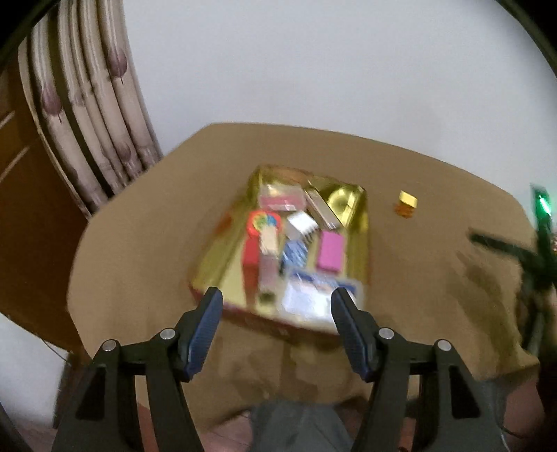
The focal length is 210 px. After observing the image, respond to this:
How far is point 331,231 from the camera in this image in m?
0.301

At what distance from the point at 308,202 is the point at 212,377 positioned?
27.2cm

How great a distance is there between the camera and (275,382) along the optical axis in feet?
0.594

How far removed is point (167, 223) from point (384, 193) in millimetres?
398

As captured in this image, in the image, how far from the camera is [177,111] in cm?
64.4

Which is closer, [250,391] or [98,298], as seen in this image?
[250,391]

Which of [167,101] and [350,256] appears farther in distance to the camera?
[167,101]

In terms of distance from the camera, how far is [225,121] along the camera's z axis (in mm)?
638

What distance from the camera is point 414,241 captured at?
29.8cm

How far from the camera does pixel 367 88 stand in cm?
44.6

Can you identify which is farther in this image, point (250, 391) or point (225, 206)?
point (225, 206)

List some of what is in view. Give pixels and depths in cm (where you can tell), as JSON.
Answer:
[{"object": "small yellow cube", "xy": [406, 202], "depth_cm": 32.0}, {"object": "brown wooden door", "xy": [21, 209]}, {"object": "patterned curtain", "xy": [94, 115]}, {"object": "blue-and-white card box", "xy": [313, 296], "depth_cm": 20.2}, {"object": "red block", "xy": [251, 250], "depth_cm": 25.3}, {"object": "gold-lined box", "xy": [352, 202], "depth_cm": 33.3}]

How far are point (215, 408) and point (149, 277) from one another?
186 millimetres

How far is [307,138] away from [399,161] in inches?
9.87

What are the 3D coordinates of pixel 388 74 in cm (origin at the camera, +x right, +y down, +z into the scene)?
(29.1, -41.9, 38.6)

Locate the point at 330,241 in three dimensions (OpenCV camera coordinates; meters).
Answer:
(0.071, 0.007, 0.282)

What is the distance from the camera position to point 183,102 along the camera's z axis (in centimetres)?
60.9

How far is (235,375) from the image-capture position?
0.603ft
